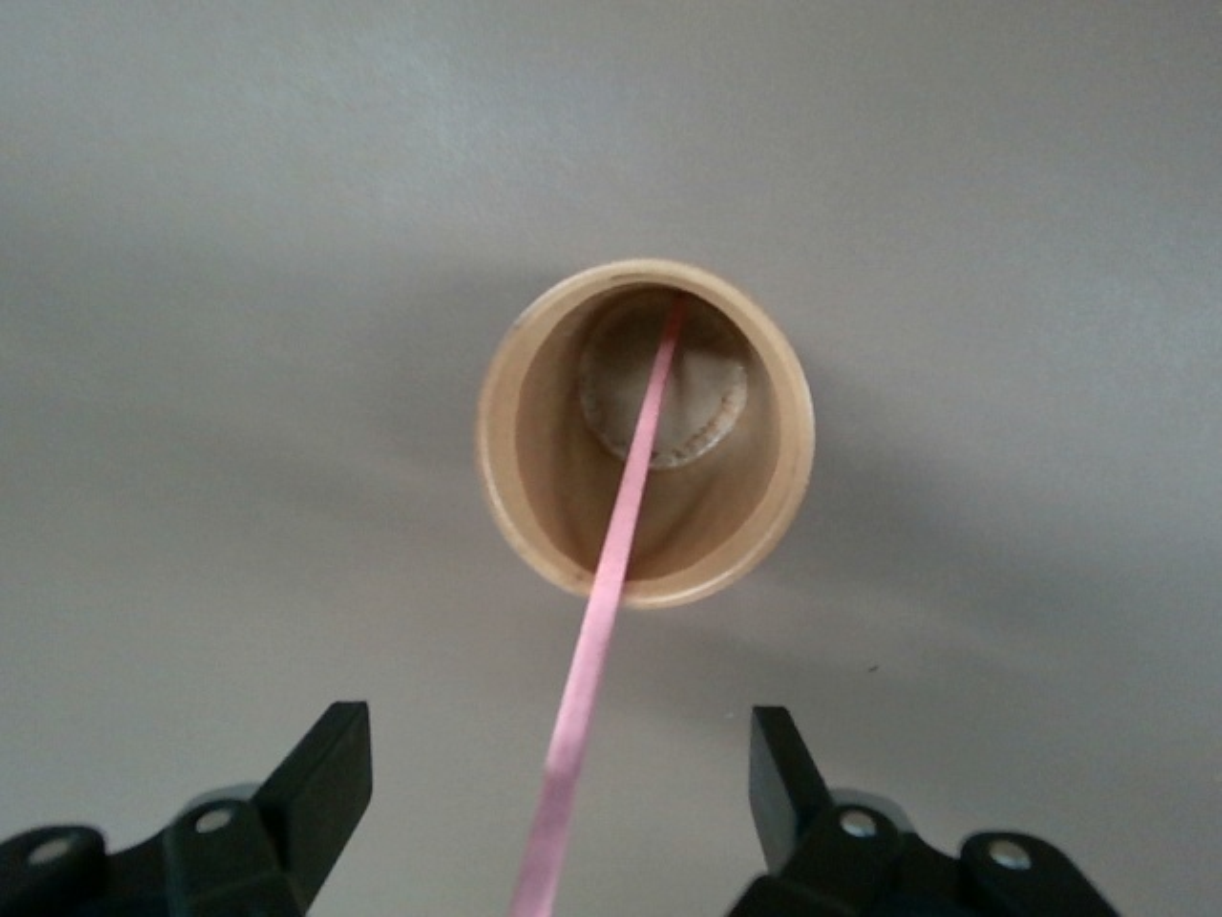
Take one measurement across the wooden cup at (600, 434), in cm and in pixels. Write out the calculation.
Actual size ≈ 8.1 cm
Opposite edges: (476, 434), (814, 434)
Apparent size = 814 - 476 = 338 px
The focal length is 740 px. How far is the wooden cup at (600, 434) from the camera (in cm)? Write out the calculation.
Distance = focal length * actual size / apparent size = 740 * 8.1 / 338 = 17.7 cm
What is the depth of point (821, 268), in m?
0.28
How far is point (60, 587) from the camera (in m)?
0.34
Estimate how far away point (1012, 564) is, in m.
0.30
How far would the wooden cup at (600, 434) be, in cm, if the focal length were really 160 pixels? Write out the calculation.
Distance = focal length * actual size / apparent size = 160 * 8.1 / 338 = 3.8 cm
